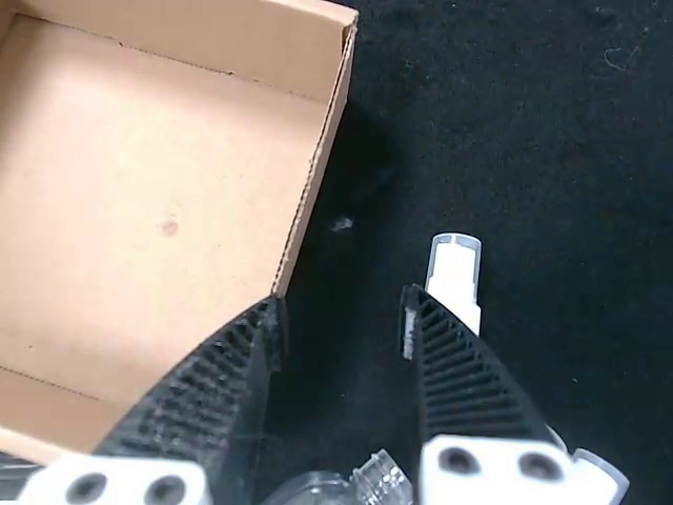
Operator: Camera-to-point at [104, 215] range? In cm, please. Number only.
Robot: 18.4
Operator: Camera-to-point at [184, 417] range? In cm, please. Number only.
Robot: 9.0
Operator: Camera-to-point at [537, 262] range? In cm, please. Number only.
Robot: 18.1
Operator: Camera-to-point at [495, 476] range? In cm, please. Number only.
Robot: 7.5
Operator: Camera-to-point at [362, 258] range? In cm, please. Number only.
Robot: 18.1
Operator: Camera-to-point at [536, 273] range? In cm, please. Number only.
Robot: 18.0
